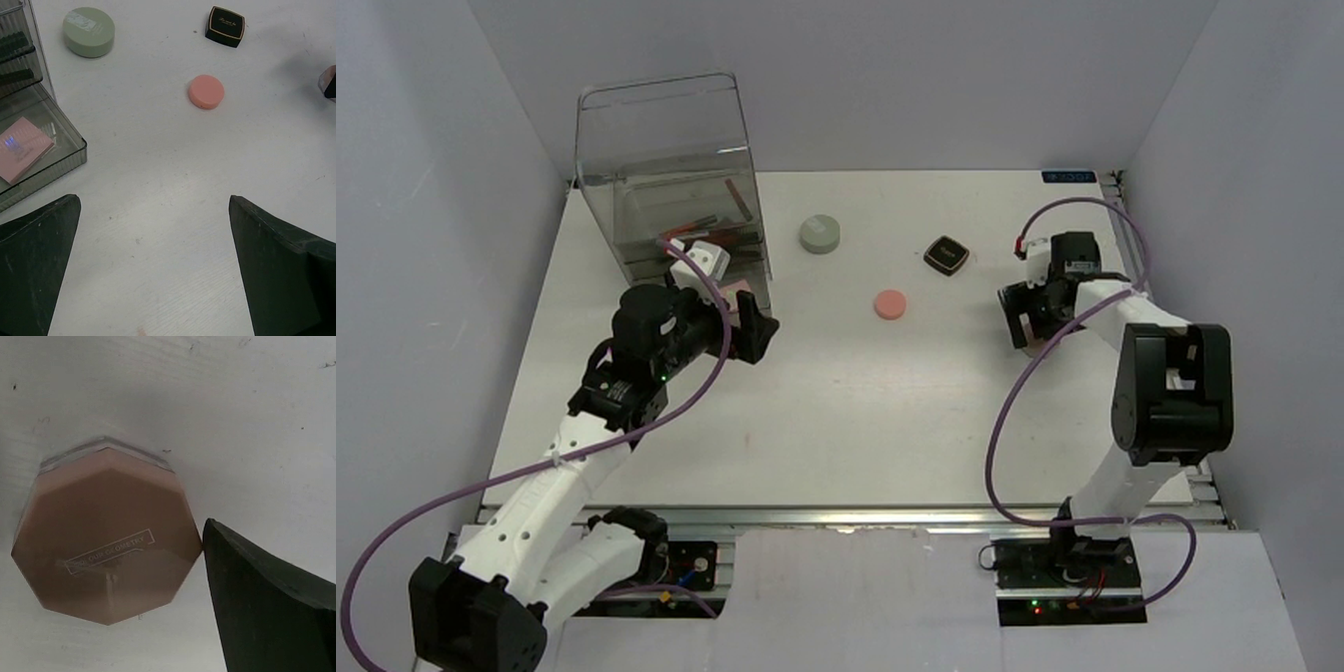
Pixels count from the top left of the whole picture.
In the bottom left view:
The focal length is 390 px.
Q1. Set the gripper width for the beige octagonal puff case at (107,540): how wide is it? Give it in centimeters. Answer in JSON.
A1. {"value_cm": 6.2}

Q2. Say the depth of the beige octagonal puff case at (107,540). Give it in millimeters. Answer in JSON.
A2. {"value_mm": 135}

